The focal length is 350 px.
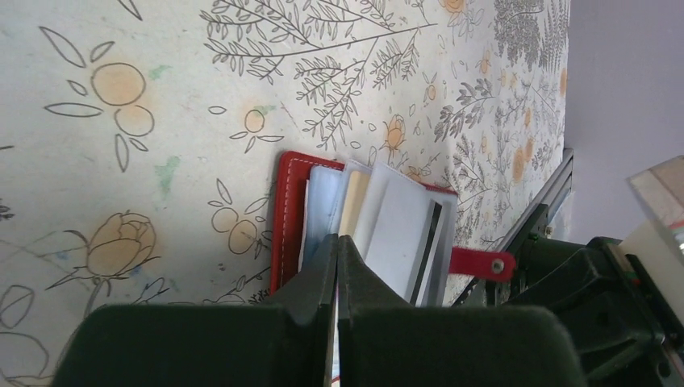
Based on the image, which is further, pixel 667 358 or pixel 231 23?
pixel 667 358

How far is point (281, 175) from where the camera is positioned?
134 mm

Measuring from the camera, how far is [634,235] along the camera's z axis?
188mm

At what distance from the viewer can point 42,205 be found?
8.3 centimetres

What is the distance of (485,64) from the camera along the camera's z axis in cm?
27.5

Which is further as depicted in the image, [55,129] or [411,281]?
[411,281]

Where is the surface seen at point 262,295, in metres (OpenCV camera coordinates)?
(-0.032, 0.039, 0.136)

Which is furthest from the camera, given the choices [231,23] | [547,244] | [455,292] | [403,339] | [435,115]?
[547,244]

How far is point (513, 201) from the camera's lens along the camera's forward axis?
373 millimetres

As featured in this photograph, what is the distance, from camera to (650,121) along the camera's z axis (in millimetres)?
522

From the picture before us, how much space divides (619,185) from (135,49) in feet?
2.340

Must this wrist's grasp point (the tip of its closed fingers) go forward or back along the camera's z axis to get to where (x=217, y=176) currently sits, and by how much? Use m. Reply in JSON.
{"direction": "back", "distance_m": 0.033}

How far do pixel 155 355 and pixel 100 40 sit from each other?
9.2 cm

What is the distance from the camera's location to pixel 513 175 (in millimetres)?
363

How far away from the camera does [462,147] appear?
259 millimetres

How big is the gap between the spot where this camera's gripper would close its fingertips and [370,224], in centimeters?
2.2

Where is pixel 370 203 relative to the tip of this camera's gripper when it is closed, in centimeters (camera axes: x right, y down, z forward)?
(1.5, -1.6, 1.4)

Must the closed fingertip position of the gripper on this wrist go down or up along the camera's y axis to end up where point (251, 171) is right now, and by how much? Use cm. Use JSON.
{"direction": "up", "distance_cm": 2.8}

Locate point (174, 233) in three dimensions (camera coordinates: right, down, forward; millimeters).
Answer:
(-53, 11, 108)

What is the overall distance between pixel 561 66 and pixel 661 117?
186 mm

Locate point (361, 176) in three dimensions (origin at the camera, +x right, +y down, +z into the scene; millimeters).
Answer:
(8, -9, 161)

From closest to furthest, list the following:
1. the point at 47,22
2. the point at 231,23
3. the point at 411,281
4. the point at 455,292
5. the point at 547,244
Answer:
the point at 47,22 < the point at 231,23 < the point at 411,281 < the point at 455,292 < the point at 547,244

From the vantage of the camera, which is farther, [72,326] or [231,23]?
[231,23]

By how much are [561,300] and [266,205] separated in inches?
6.59

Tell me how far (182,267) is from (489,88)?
10.64 inches

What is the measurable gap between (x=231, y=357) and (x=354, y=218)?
129mm

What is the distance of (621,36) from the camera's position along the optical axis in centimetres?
49.6
